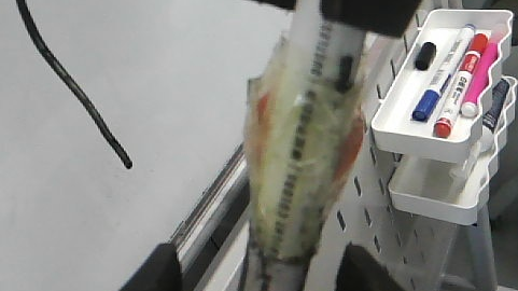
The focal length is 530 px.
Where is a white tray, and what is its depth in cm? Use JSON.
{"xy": [401, 135], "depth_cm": 47.7}
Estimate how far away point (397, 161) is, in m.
0.557
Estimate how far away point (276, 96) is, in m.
0.093
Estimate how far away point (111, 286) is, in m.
0.233
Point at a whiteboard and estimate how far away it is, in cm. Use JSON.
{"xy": [35, 224], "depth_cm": 20.1}
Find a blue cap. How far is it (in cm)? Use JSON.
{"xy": [424, 108], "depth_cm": 49.5}
